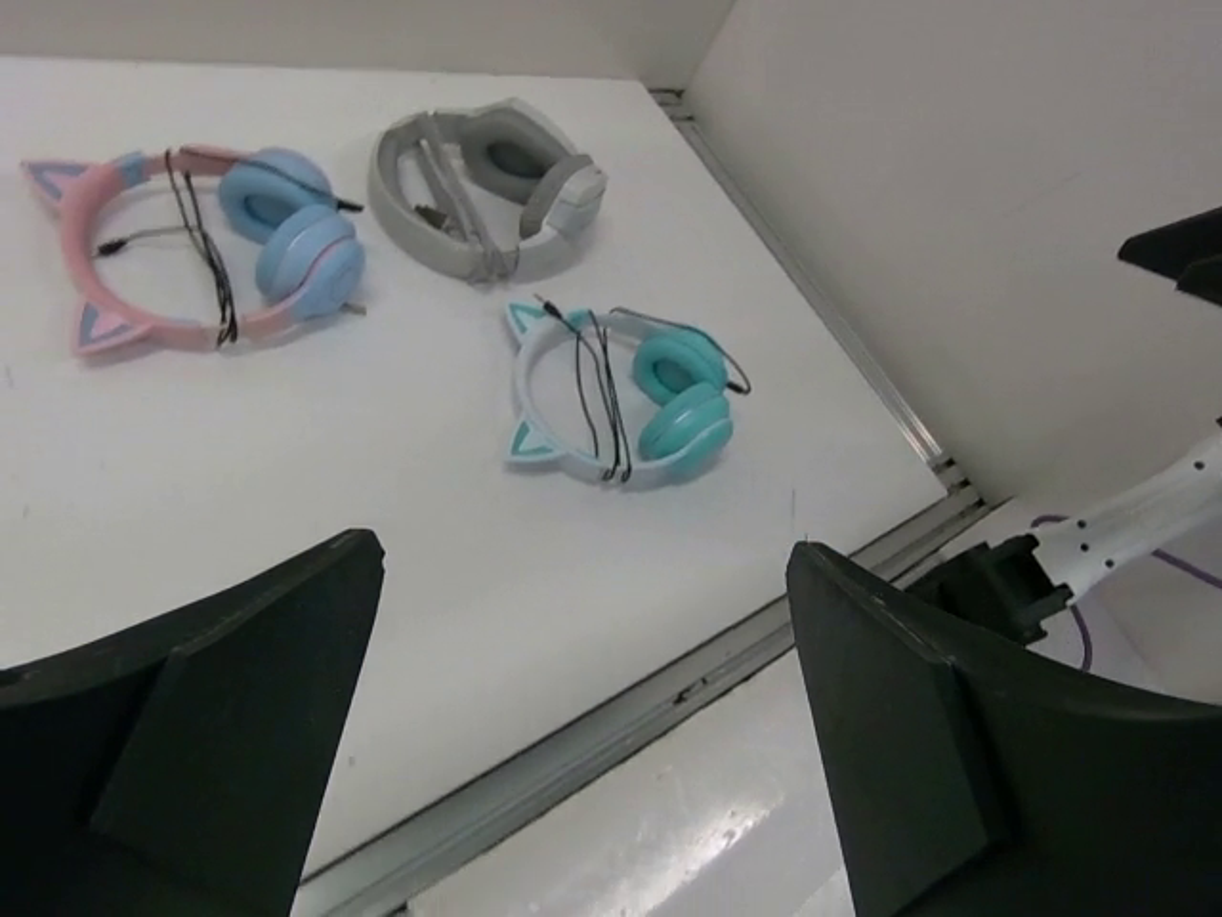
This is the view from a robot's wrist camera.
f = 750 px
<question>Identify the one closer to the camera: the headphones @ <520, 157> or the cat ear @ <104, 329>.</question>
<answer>The cat ear</answer>
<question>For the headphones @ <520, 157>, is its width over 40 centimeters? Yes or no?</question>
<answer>No</answer>
